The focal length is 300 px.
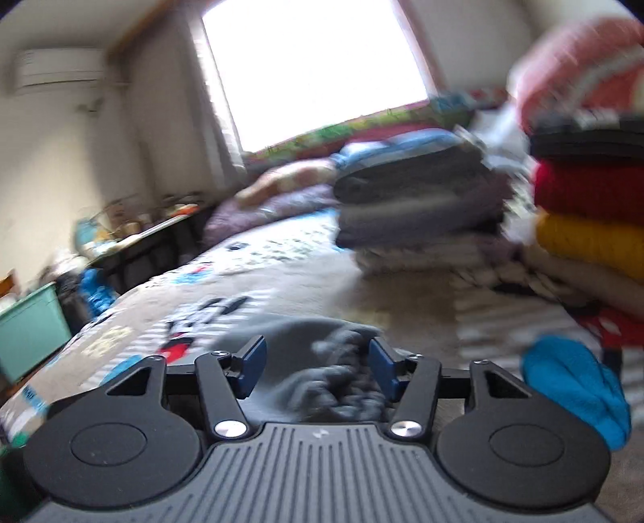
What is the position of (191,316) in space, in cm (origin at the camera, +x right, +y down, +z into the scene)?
(-25.6, 8.9, 55.8)

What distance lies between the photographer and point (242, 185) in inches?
70.15

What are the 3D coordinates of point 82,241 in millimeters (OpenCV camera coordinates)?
(-1475, -187, 1427)

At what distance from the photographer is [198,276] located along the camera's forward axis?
2.885 ft

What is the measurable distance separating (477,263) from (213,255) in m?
0.978

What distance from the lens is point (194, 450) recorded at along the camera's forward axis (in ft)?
0.153

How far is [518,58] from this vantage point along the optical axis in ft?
3.467

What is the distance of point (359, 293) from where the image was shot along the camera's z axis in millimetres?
425

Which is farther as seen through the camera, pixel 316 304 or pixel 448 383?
pixel 316 304

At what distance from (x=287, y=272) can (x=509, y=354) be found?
0.468 m

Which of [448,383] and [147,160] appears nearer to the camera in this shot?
[448,383]

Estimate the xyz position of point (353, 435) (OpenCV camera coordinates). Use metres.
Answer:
(0.007, 0.034, 0.055)

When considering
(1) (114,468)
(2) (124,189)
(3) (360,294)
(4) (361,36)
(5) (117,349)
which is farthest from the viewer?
(2) (124,189)

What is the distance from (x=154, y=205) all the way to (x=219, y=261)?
157.4cm

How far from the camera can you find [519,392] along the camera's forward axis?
64 mm

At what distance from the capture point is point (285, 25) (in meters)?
1.418

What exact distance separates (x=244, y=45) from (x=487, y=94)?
153.3 cm

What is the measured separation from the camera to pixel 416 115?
1.360 metres

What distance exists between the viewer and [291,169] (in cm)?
141.7

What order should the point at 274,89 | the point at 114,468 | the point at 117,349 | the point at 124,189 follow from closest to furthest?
the point at 114,468 → the point at 117,349 → the point at 274,89 → the point at 124,189

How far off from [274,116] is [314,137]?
1.182ft

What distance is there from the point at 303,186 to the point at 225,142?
71.2 centimetres

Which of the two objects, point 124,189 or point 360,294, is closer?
point 360,294
